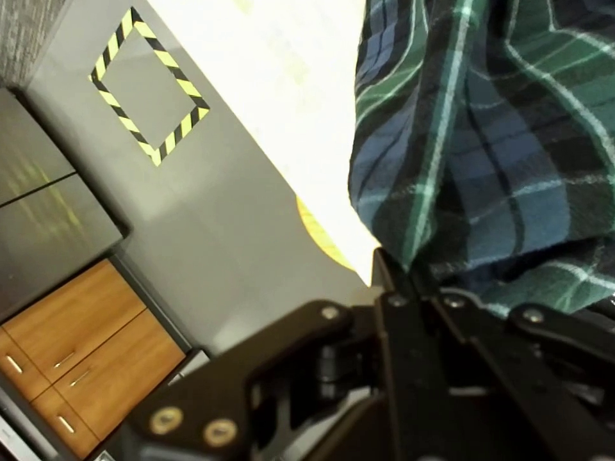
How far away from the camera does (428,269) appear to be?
14.9cm

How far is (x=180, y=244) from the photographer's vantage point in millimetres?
2408

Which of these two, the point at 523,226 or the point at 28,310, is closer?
the point at 523,226

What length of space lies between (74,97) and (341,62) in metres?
2.16

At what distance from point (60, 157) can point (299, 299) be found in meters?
1.41

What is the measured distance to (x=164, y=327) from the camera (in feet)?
8.87

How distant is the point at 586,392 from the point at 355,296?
6.333ft

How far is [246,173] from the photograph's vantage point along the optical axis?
6.489ft

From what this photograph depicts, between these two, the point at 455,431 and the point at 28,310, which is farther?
the point at 28,310

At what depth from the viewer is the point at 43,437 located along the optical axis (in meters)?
2.06

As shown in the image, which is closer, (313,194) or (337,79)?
(337,79)

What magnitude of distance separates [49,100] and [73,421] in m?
1.55

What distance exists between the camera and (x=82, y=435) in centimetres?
217.0

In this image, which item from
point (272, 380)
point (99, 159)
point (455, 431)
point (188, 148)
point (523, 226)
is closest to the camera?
point (455, 431)

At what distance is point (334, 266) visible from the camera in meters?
2.00

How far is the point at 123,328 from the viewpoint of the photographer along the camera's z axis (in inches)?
99.27

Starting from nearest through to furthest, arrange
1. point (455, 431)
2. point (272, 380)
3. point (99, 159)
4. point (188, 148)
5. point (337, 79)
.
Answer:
point (455, 431) → point (272, 380) → point (337, 79) → point (188, 148) → point (99, 159)

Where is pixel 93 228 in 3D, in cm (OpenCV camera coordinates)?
(-108.2, -0.8, 240.6)

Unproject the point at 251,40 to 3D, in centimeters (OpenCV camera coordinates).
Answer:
(-6.4, -21.7, 53.6)

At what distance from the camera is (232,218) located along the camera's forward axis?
2148mm

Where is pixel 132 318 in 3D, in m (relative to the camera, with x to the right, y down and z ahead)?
(-0.950, 0.480, 2.582)

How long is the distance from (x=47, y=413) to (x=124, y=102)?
1.43 metres

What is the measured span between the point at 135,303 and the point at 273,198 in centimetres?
117.4
